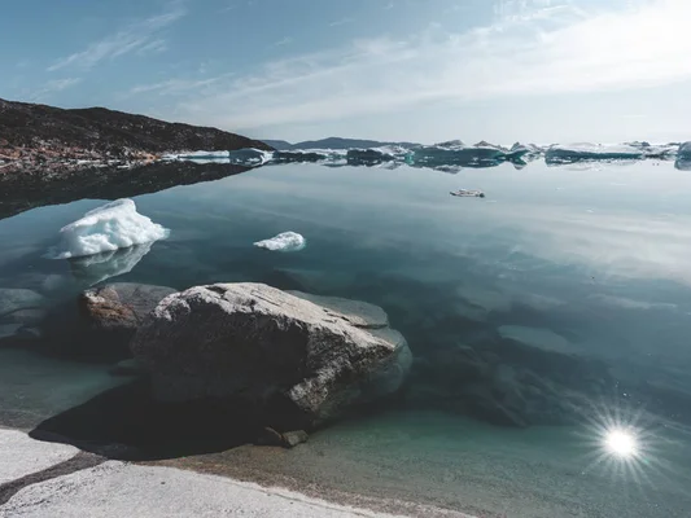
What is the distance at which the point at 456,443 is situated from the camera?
5.04 meters

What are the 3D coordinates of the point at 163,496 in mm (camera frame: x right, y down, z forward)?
(-1470, 1928, 3686)

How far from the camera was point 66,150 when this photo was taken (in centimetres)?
5280

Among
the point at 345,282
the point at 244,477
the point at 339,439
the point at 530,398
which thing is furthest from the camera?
the point at 345,282

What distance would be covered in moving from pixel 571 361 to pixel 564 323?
144 cm

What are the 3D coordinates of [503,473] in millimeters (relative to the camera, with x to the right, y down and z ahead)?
(1572, 2132, 4513)

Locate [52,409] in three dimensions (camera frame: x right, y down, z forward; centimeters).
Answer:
(-340, 175, 527)

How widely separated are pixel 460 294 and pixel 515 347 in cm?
230

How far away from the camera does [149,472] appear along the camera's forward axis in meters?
4.10

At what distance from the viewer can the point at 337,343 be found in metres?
5.70

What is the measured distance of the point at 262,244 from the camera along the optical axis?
12.8 metres

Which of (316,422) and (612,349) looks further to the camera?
(612,349)

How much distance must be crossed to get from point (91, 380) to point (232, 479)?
3152mm

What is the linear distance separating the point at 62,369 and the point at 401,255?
8.16 metres

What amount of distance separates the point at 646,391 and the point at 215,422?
18.1 ft

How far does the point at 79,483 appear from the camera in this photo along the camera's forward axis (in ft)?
12.5

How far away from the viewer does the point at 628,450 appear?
494cm

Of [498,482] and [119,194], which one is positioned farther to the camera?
[119,194]

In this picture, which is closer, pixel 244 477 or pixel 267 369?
pixel 244 477

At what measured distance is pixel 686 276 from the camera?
403 inches

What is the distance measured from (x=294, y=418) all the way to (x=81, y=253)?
941 cm

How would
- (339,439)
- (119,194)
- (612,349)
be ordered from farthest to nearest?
(119,194) > (612,349) > (339,439)

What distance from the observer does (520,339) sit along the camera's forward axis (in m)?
7.49
